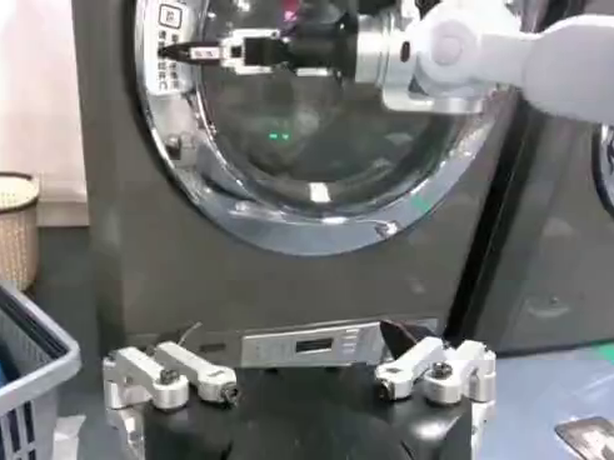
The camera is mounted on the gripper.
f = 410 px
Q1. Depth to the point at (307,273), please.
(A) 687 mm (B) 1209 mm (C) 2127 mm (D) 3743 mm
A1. (A)

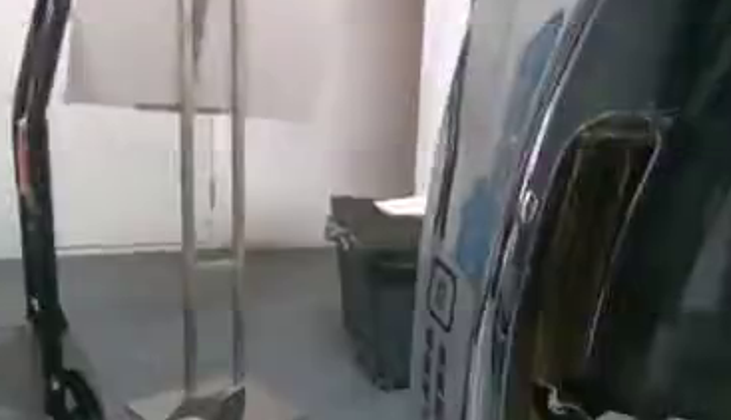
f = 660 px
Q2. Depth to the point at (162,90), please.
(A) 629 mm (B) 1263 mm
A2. (B)

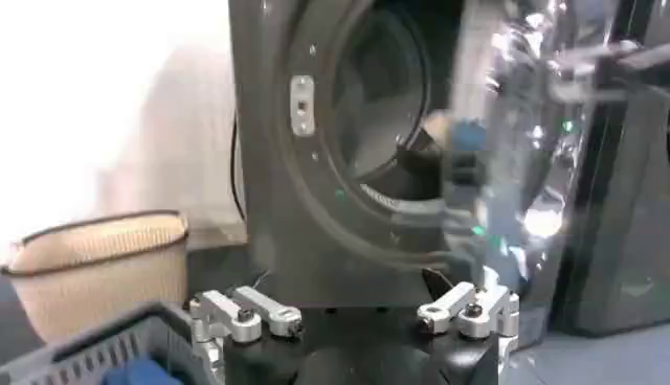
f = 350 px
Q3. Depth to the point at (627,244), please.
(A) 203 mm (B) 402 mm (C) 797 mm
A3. (C)

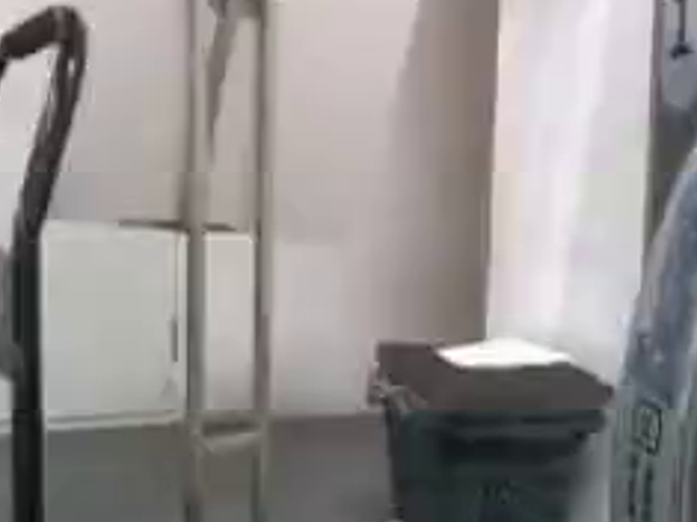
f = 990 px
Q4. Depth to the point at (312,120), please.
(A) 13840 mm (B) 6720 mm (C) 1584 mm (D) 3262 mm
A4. (C)

